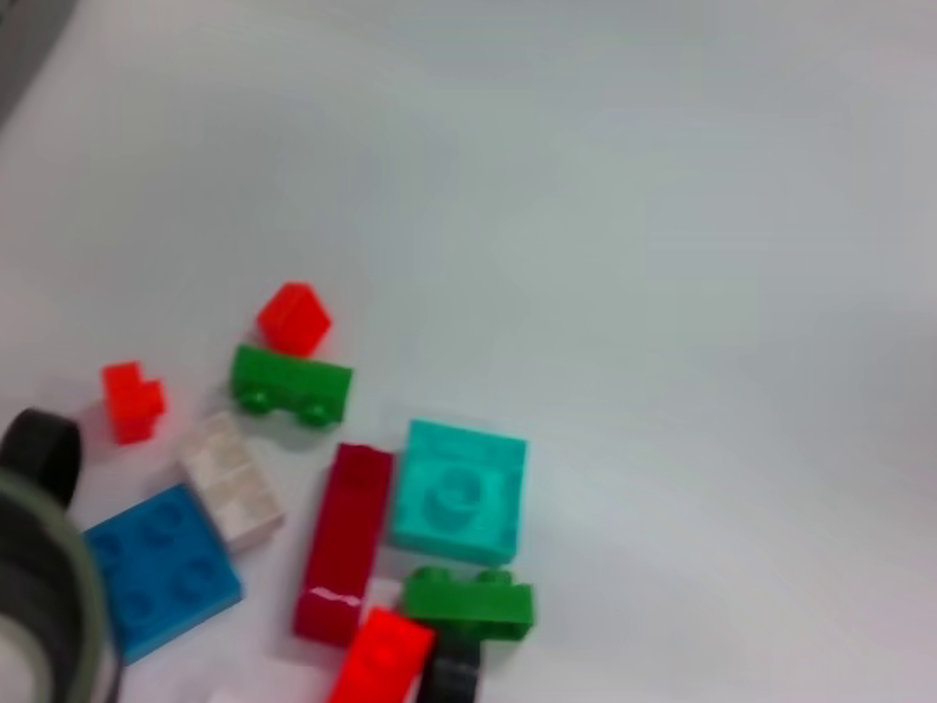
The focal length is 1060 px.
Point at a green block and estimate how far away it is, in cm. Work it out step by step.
Pixel: (272, 381)
Edges: (232, 376), (345, 400)
Apparent span = √((345 - 232)² + (400 - 376)²) = 116 px
Real span ≈ 3.0 cm
Distance = focal length · real span / apparent span = 1060 · 3.0 / 116 = 27.4 cm
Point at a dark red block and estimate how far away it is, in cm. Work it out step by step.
Pixel: (352, 512)
Edges: (320, 641), (368, 447)
Apparent span = √((368 - 320)² + (641 - 447)²) = 200 px
Real span ≈ 4.9 cm
Distance = focal length · real span / apparent span = 1060 · 4.9 / 200 = 26.0 cm
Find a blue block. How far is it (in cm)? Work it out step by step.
Pixel: (167, 573)
Edges: (126, 510), (188, 629)
Apparent span = √((188 - 126)² + (629 - 510)²) = 134 px
Real span ≈ 3.2 cm
Distance = focal length · real span / apparent span = 1060 · 3.2 / 134 = 25.3 cm
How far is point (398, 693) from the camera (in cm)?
23.6
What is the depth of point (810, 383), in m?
0.31
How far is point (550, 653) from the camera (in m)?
0.26
